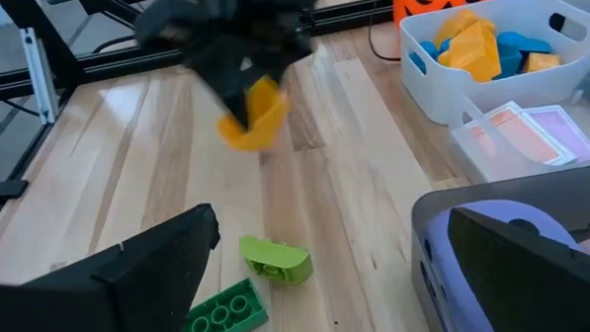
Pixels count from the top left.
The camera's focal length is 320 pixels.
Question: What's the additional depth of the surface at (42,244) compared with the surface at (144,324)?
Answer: about 27.9cm

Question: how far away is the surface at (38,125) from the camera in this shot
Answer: about 50.9cm

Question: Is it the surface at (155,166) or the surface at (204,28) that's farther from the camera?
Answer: the surface at (155,166)

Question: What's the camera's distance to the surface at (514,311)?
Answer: about 7.7cm

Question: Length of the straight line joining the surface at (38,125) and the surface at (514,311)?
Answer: about 63.5cm

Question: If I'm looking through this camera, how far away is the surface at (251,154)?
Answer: about 39.9cm

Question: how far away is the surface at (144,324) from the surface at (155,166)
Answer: about 36.8cm

